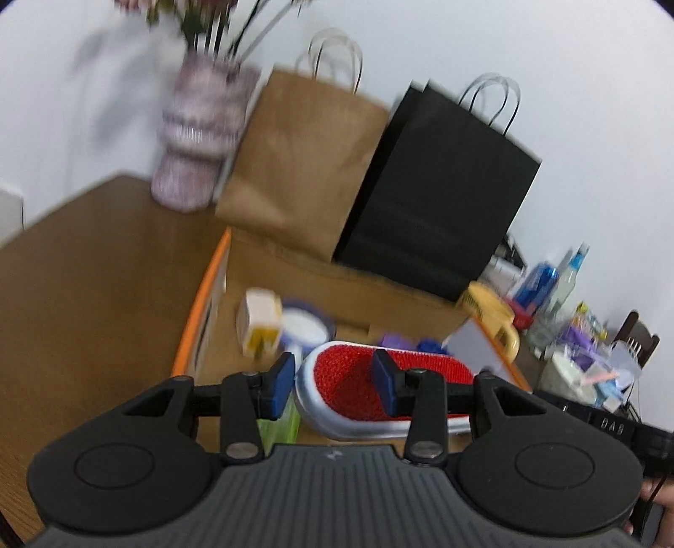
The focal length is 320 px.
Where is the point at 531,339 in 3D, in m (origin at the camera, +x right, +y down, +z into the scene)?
(0.449, 0.135, 0.612)

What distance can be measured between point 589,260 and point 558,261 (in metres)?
0.140

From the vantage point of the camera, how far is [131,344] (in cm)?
21.7

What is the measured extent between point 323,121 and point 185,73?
0.736 feet

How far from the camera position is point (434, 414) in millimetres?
75

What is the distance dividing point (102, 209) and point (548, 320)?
0.901 metres

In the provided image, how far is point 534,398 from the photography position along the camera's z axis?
77 millimetres

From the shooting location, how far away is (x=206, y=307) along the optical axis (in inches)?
8.40

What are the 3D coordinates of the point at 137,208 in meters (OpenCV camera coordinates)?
(-0.294, -0.109, 0.392)

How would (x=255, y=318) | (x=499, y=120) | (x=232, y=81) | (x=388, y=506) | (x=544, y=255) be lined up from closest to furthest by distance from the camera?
(x=388, y=506) < (x=255, y=318) < (x=232, y=81) < (x=499, y=120) < (x=544, y=255)

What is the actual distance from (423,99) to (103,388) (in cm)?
50.5

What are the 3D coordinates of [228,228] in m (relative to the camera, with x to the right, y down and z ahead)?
(-0.166, -0.081, 0.462)

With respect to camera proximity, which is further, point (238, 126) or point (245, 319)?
point (238, 126)

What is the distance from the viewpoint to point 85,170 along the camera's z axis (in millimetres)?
477

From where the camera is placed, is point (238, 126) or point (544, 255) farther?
point (544, 255)

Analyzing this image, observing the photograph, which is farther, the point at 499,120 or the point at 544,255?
the point at 544,255

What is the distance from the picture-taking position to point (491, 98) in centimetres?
47.6

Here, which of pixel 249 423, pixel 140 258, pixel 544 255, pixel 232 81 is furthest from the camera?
pixel 544 255

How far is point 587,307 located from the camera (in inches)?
27.14

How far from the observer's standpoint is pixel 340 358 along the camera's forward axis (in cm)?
15.8

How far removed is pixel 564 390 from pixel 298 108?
605 mm

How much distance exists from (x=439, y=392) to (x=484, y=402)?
15 millimetres

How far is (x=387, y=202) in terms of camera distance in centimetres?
46.7
